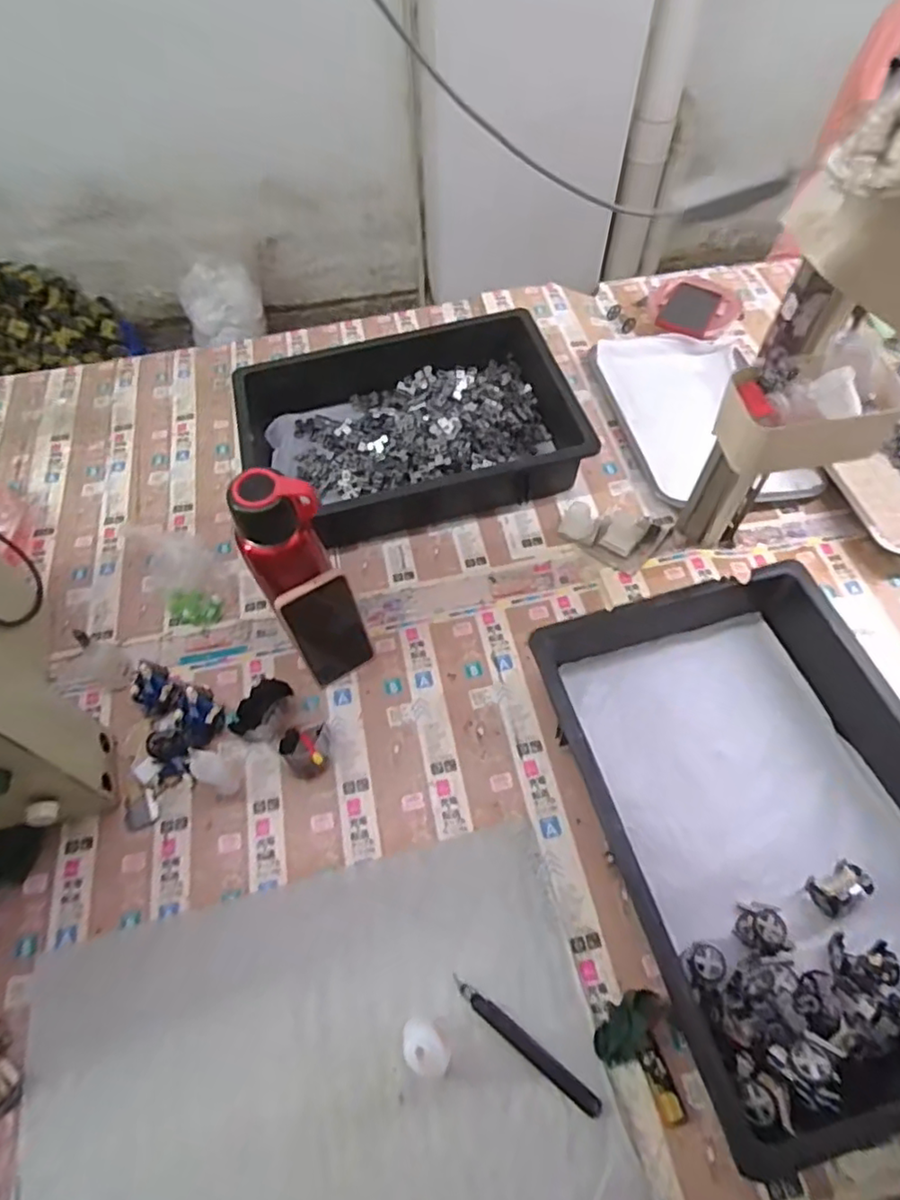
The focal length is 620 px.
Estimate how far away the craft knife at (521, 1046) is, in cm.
53.2
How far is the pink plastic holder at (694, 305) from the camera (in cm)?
105.8
